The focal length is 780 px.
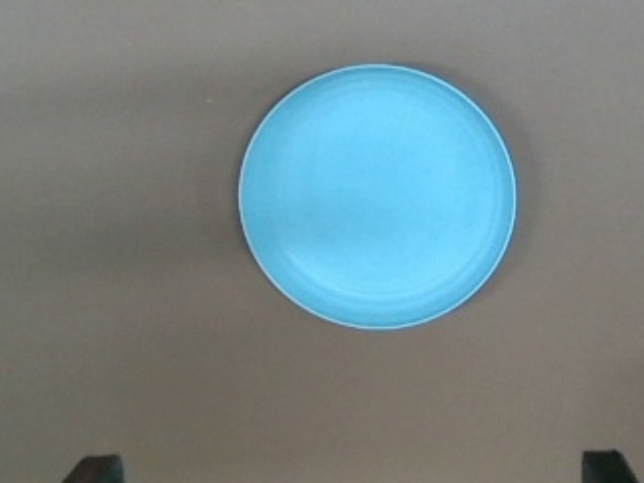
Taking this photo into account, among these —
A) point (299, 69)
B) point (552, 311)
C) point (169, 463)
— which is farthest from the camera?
point (169, 463)

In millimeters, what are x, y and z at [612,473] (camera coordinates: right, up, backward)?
(51, -40, -133)

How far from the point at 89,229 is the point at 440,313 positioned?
278 mm

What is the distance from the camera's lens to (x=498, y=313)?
0.603 metres

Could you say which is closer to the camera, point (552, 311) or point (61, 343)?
point (552, 311)

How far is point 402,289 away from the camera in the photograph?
23.59 inches

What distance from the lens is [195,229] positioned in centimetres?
61.1

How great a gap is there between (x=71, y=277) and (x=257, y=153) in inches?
7.38

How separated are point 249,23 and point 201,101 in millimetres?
68

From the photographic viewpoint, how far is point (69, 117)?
59.4 centimetres

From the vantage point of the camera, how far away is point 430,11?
0.533 metres

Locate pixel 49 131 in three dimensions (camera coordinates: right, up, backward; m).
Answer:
(-0.202, 0.084, -0.600)

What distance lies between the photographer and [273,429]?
2.171ft

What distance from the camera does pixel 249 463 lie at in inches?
26.59

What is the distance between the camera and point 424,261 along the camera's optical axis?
0.592 metres

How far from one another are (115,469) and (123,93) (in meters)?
0.466

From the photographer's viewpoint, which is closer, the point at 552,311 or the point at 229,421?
the point at 552,311

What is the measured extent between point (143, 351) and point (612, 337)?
0.375 m

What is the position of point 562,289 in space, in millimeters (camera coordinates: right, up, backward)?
(187, -37, -590)

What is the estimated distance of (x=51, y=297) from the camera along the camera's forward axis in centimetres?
64.7

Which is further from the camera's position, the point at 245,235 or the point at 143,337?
the point at 143,337

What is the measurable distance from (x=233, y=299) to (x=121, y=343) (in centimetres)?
10.1

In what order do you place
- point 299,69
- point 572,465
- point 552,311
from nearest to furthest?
point 299,69
point 552,311
point 572,465
